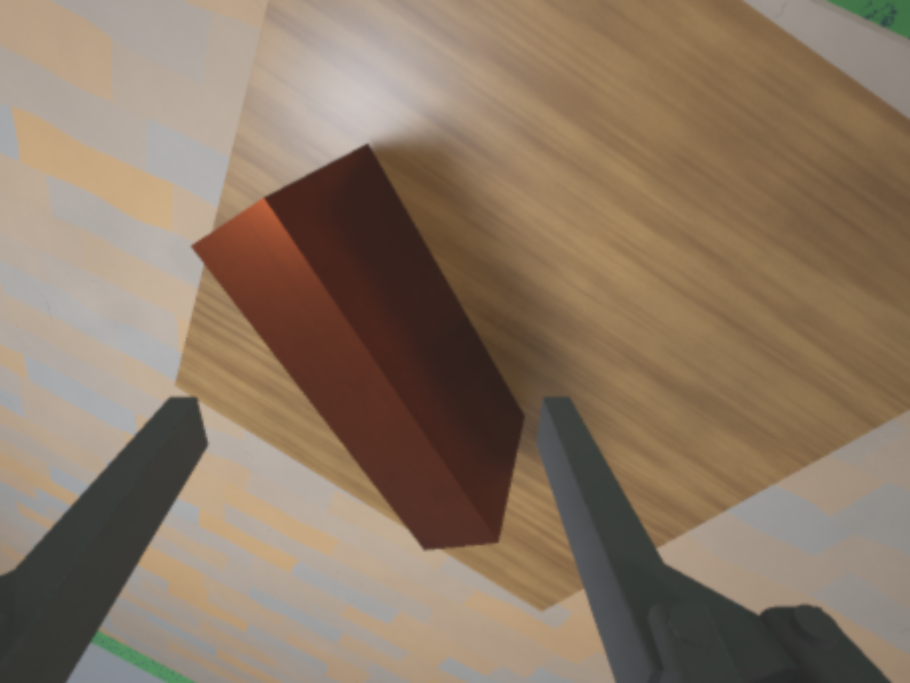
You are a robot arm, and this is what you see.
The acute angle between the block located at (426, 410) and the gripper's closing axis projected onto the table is 58°.
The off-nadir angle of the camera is 36°.
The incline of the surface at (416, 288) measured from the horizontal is 90°.
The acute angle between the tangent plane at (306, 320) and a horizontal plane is 0°.
